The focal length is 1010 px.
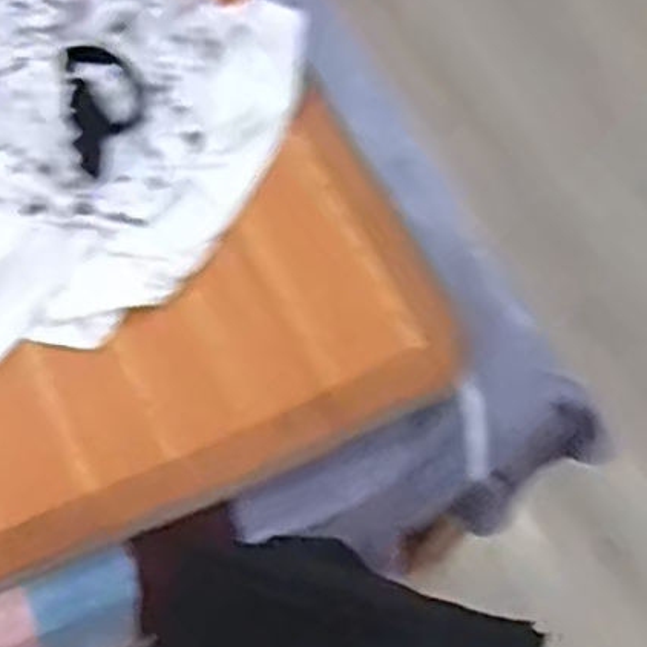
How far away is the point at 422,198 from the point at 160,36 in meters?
0.315

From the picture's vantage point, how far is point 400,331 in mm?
958

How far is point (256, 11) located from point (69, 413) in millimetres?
462

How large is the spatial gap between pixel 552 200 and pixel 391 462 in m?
1.048

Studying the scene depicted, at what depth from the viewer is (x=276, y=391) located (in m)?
0.947

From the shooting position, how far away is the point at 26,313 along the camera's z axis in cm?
93.6

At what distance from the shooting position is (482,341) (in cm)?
96.9

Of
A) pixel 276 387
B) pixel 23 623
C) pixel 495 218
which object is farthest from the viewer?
pixel 495 218

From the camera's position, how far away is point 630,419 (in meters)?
1.602

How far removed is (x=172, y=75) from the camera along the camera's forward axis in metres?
1.054

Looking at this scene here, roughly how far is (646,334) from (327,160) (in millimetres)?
842

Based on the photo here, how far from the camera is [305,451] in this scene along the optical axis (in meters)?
0.934

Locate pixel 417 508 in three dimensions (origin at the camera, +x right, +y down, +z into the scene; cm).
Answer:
(8.9, 17.9, 98.3)

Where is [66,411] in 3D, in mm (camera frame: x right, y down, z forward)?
(-238, 81, 911)

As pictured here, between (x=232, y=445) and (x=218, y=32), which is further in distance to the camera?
(x=218, y=32)

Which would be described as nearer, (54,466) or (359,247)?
(54,466)

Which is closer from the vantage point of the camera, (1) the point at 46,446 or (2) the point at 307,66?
(1) the point at 46,446

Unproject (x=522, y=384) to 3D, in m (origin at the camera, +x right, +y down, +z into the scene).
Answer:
(0.178, 0.059, 0.972)

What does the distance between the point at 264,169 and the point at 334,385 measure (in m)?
0.247

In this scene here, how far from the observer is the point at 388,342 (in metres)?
0.955

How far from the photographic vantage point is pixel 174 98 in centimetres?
105.0

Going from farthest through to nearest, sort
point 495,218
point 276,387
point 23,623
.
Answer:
point 495,218, point 276,387, point 23,623

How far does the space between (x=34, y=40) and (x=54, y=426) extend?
0.438m
